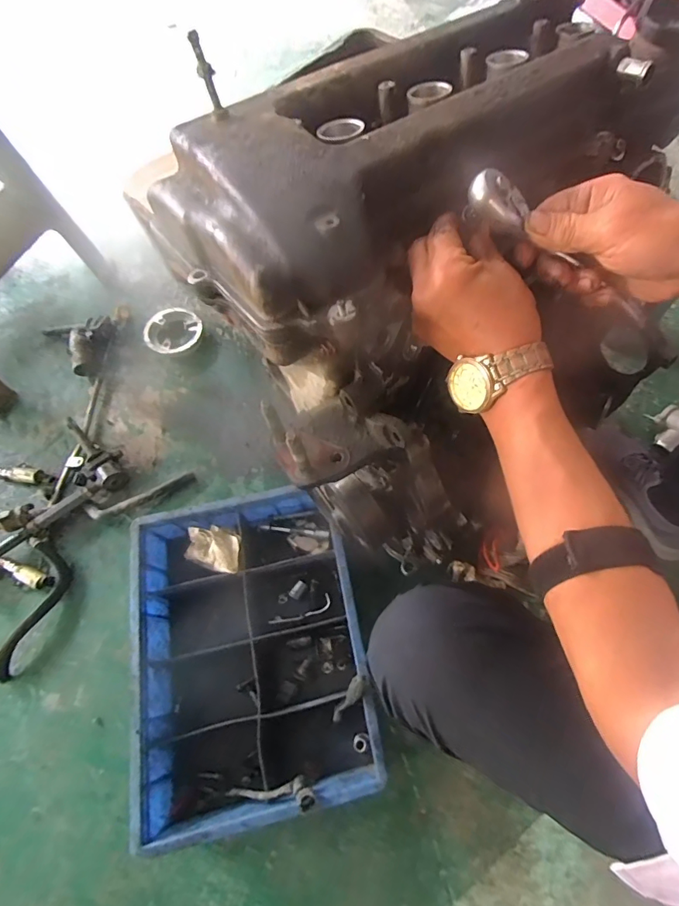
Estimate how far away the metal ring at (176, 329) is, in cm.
96.5
